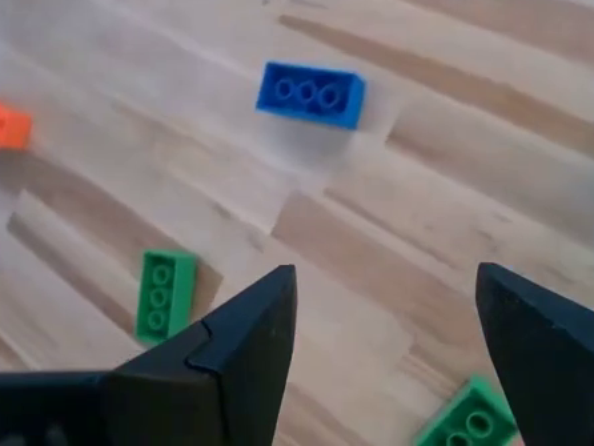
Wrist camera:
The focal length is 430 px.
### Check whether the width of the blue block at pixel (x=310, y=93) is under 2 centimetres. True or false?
false

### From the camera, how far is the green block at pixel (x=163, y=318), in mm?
It's about 305 millimetres away.

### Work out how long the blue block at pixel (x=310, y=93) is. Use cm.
Probably 6.7 centimetres.

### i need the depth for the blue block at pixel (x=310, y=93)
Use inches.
10.9 inches or so.

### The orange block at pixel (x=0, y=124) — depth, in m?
It's 0.377 metres away.

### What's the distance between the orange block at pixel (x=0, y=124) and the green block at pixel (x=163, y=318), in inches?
My estimate is 9.6 inches.

